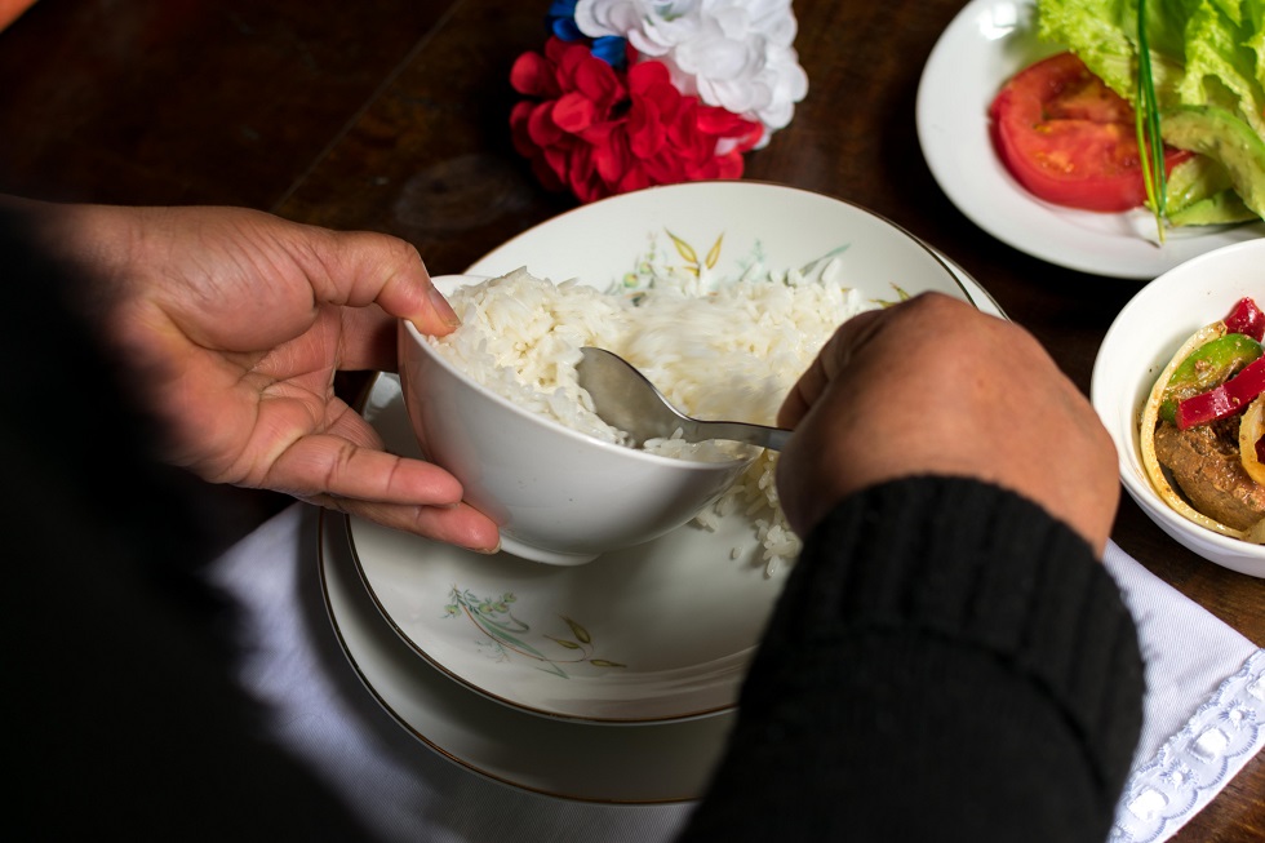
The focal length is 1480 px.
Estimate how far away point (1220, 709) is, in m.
0.525
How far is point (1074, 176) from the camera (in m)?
0.674
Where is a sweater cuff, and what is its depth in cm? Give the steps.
Location: (971, 600)
Edges: (804, 542), (1141, 662)
Size in pixels = √((1141 − 804)² + (662 − 542)²) = 358 px
Physical size ≈ 9.9 cm
Distance = focal length × physical size ÷ size in pixels = 1480 × 9.9 ÷ 358 = 40.9 cm
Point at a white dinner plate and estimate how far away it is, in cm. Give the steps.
Location: (491, 719)
Edges: (325, 600), (713, 766)
Size in pixels = √((713 − 325)² + (766 − 600)²) = 422 px
Physical size ≈ 15.8 cm
Distance = focal length × physical size ÷ size in pixels = 1480 × 15.8 ÷ 422 = 55.4 cm
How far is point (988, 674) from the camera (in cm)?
39.5
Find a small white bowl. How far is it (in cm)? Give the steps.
Location: (546, 464)
Edges: (402, 386), (675, 528)
Size in pixels = √((675 − 402)² + (528 − 386)²) = 308 px
Physical size ≈ 11.2 cm
Distance = focal length × physical size ÷ size in pixels = 1480 × 11.2 ÷ 308 = 53.8 cm
